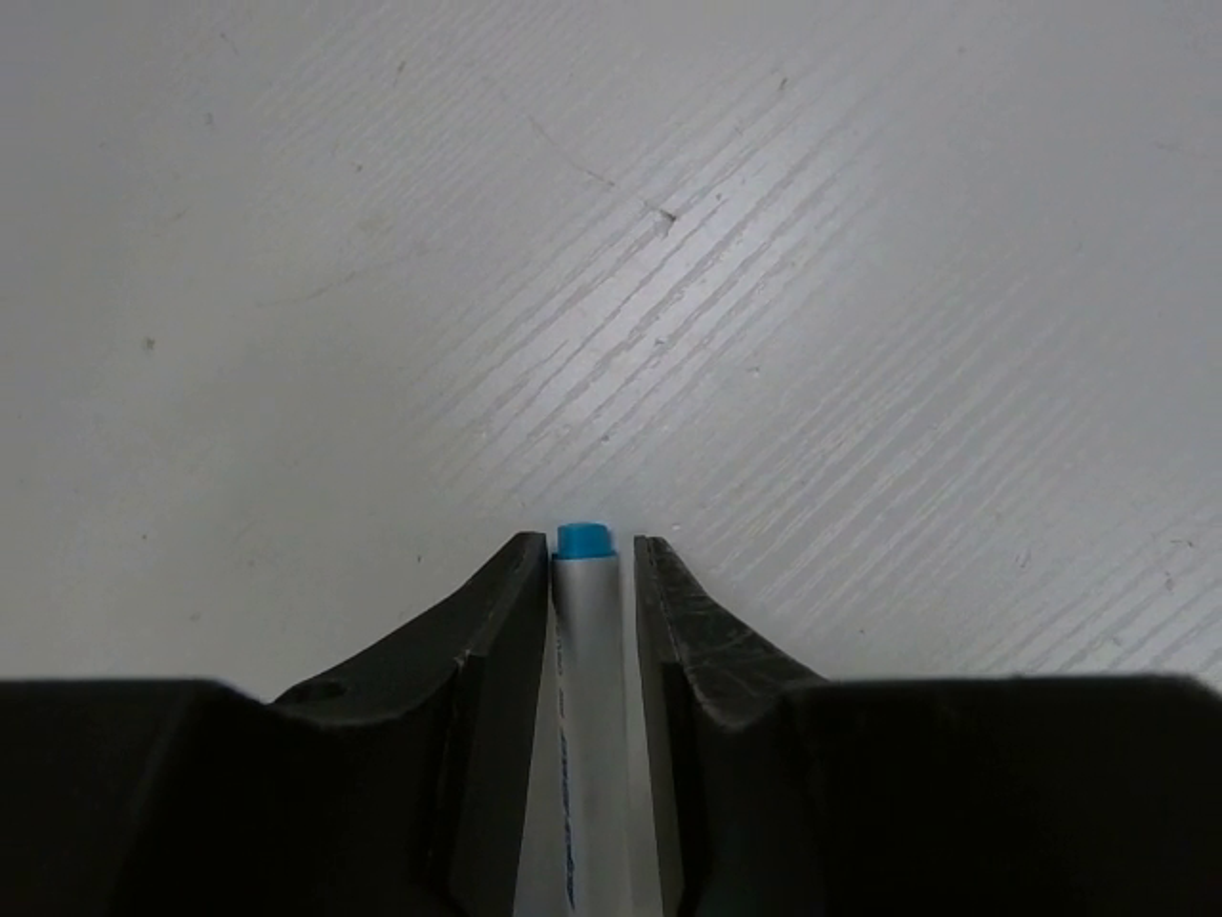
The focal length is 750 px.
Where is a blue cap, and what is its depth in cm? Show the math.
Location: (579, 539)
Edge pixels: (558, 540), (611, 540)
Apparent span = 611 - 558 = 53 px
Real span: about 1.0 cm
Depth = focal length * real span / apparent span = 750 * 1.0 / 53 = 14.2 cm
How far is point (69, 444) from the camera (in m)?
0.171
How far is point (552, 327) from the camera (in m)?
0.156
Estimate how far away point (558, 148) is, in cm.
15.9
